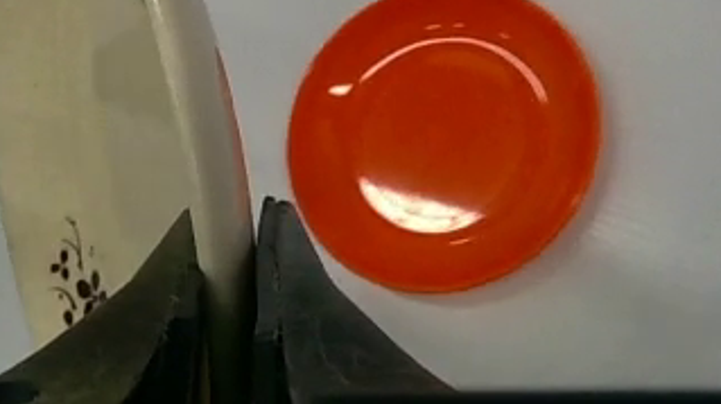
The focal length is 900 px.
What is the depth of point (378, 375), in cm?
7.9
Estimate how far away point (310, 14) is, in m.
0.481
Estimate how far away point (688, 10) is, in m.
0.389
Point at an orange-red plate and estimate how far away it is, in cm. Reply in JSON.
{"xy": [446, 107], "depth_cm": 42.4}
